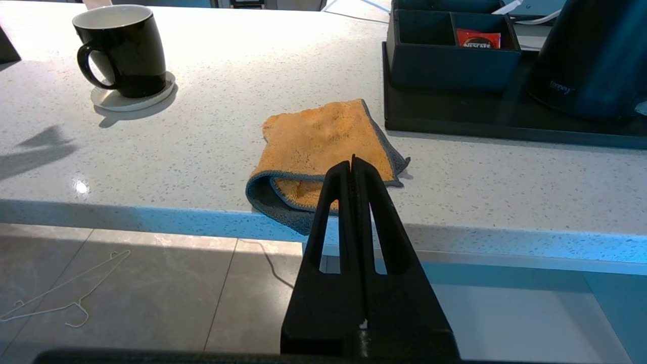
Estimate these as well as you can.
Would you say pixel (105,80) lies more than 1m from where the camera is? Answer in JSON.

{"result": false}

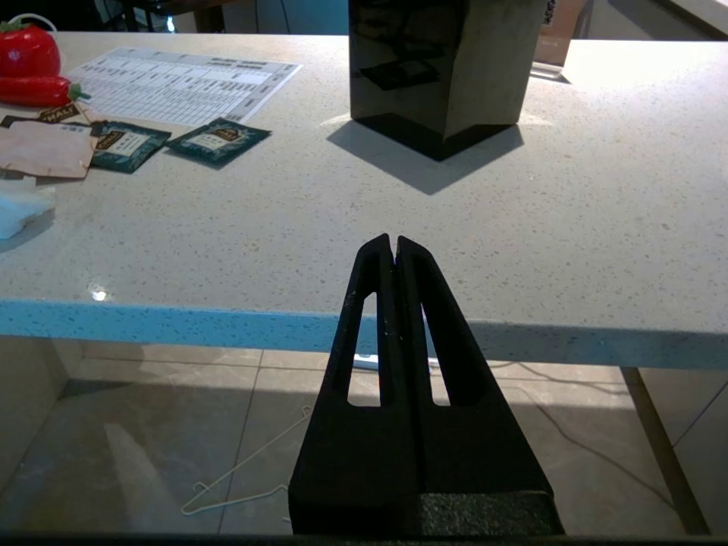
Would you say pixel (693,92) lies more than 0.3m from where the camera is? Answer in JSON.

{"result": true}

